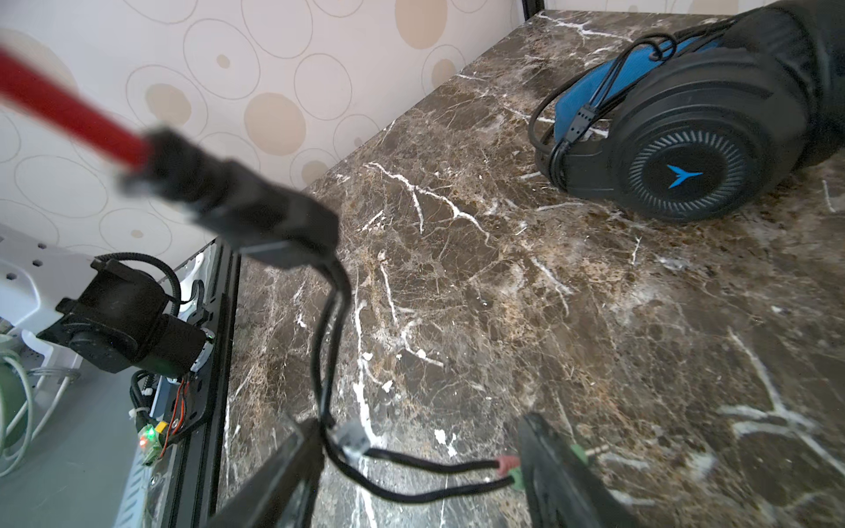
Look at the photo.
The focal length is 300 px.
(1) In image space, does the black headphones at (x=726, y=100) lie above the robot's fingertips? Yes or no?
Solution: Yes
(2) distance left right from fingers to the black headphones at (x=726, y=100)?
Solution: 16.9 cm right
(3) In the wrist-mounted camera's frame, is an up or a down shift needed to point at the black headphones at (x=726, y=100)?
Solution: Up
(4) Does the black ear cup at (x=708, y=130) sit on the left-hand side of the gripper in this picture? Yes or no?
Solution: No
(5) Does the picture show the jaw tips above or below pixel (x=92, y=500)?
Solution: Above
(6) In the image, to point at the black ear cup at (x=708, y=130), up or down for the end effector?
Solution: Up
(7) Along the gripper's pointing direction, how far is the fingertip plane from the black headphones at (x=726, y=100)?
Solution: Approximately 11.9 cm
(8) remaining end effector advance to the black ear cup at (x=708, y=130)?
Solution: Approximately 12.0 cm
